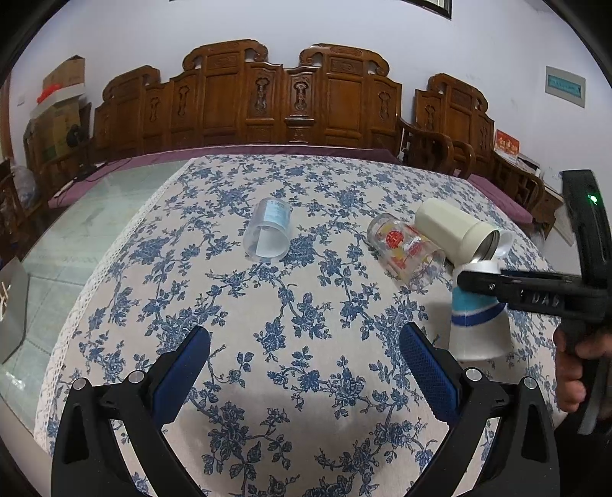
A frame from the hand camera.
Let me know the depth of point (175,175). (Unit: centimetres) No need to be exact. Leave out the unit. 52
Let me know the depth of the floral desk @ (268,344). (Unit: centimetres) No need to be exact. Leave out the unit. 22
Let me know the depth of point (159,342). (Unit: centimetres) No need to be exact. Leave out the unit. 20
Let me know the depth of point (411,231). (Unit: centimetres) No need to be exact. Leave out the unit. 28
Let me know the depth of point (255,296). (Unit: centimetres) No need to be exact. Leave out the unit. 26
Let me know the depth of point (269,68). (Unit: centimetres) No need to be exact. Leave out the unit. 99
